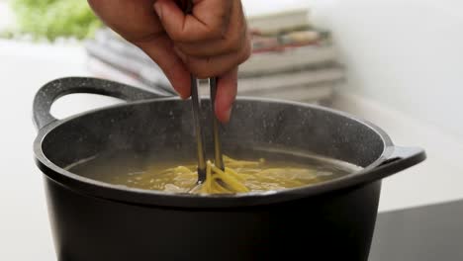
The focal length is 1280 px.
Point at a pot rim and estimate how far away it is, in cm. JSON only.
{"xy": [212, 200], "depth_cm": 77.5}
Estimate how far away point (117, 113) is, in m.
0.986
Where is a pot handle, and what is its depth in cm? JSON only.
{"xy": [83, 87], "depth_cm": 103.4}
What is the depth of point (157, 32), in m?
0.852
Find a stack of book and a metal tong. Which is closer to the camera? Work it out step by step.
Stack of book: pixel (261, 75), depth: about 160.0 cm
Metal tong: pixel (200, 130), depth: about 88.9 cm
Compare the depths: 88.9 < 160.0
Closer to the camera: metal tong
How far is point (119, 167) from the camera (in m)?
0.981
